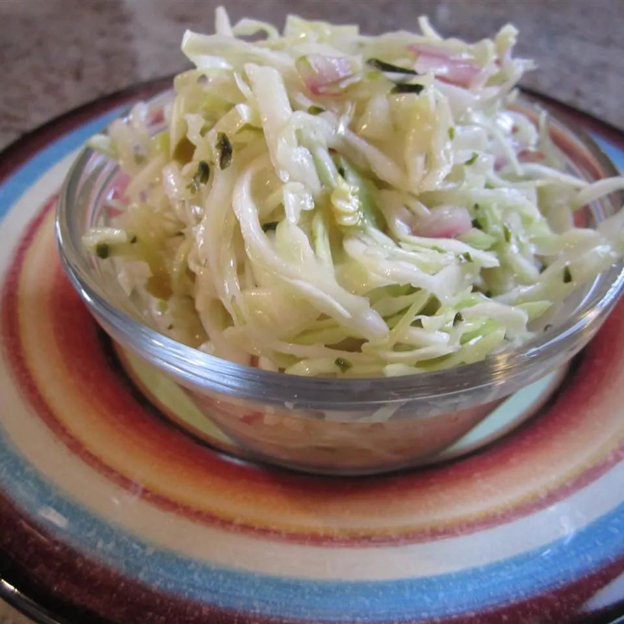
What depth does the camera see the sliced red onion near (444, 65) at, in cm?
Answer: 22.8 centimeters.
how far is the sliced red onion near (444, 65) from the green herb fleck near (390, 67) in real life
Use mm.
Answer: 15 millimeters.
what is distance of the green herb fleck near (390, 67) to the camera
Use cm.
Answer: 22.0 centimeters.
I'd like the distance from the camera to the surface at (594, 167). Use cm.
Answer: 25.4 centimeters.
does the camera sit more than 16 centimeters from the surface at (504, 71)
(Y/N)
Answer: Y.
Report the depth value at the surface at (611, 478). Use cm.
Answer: 20.5 centimeters.
